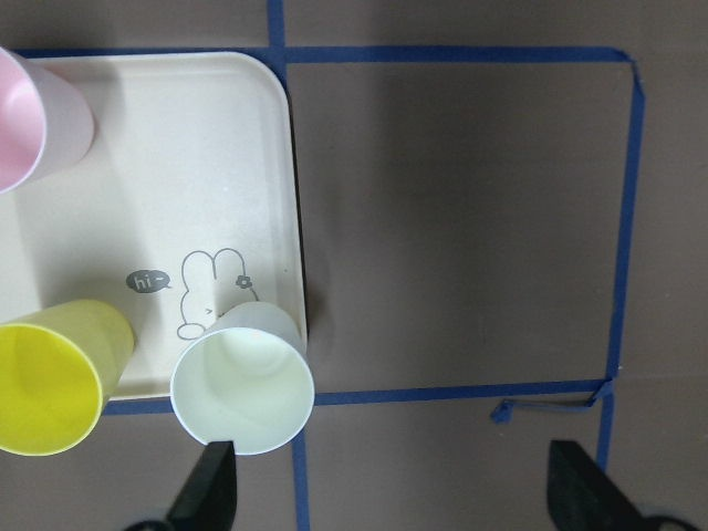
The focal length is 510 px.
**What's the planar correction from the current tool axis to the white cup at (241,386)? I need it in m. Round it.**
0.09 m to the left, 0.04 m down

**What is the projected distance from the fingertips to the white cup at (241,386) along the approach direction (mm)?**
160 mm

